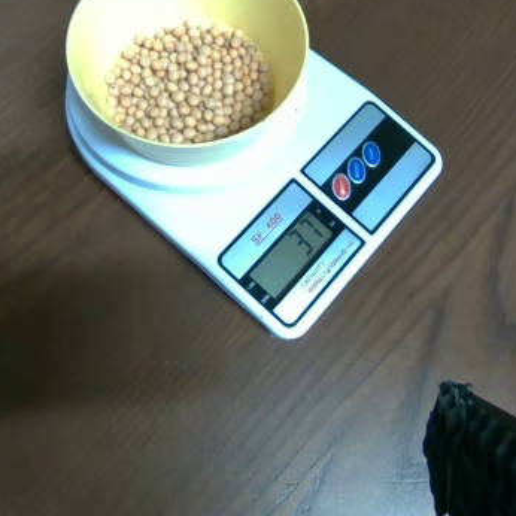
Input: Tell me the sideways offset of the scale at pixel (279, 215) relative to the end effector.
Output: Right: 42 millimeters
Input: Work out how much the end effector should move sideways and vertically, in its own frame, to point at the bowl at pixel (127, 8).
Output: Left: 42 millimeters; up: 74 millimeters
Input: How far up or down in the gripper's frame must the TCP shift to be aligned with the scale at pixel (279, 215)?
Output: Down: 31 millimeters
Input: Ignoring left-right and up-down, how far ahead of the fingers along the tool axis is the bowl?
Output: 225 millimeters
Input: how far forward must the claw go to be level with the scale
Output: 181 millimeters
